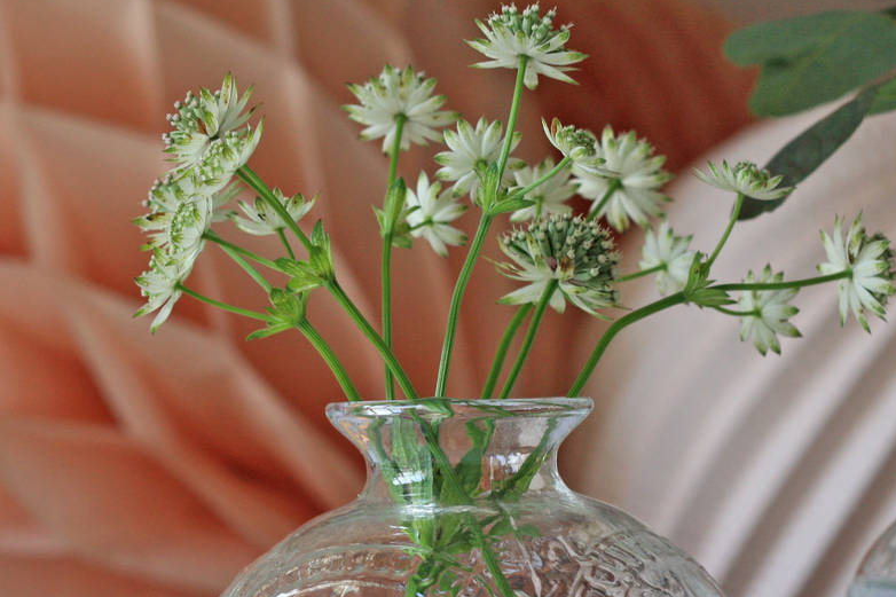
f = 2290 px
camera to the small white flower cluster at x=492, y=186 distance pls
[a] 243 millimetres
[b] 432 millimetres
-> [b] 432 millimetres
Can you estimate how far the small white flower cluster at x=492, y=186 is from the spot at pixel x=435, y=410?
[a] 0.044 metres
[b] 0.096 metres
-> [a] 0.044 metres
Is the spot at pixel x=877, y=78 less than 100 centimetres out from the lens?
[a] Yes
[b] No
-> [a] Yes
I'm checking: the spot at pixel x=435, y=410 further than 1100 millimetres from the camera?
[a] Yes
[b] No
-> [b] No
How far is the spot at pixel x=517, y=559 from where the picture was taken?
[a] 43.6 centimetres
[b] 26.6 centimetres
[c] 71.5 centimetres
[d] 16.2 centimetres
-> [a] 43.6 centimetres
